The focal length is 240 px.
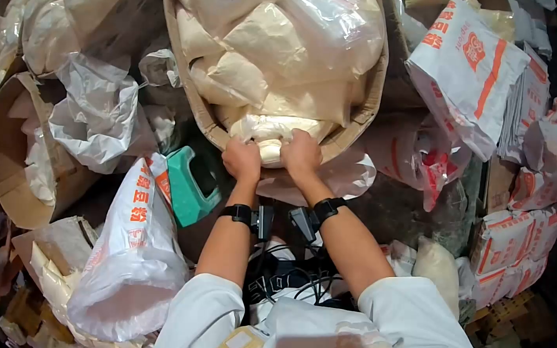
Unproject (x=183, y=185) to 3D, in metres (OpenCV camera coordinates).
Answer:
(-0.361, 0.040, 0.869)

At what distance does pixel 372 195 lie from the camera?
1.398m

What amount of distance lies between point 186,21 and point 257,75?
247 millimetres

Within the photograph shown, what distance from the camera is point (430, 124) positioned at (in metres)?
0.703

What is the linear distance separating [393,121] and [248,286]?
975 mm

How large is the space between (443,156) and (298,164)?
0.507m

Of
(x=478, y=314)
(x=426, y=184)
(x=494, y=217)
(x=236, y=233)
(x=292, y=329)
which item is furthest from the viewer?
(x=478, y=314)

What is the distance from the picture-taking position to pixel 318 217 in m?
0.438

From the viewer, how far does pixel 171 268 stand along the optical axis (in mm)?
489

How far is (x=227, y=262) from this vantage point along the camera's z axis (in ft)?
1.197

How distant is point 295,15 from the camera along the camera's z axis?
0.492 metres

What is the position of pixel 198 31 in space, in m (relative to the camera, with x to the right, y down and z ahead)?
(-0.204, -0.358, 0.503)

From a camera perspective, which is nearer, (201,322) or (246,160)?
(201,322)

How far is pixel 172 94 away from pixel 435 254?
70.56 inches

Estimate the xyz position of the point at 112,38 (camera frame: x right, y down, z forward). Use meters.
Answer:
(-0.518, -0.428, 0.525)

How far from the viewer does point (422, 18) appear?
59.9 cm

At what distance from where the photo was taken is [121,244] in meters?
0.483

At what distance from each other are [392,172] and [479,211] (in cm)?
122.3

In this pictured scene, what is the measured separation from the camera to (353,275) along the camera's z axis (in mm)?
360

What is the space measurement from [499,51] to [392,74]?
44.1 centimetres

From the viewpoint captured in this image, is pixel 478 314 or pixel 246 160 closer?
pixel 246 160

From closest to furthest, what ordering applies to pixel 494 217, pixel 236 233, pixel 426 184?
pixel 236 233 → pixel 426 184 → pixel 494 217

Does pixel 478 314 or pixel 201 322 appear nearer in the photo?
pixel 201 322
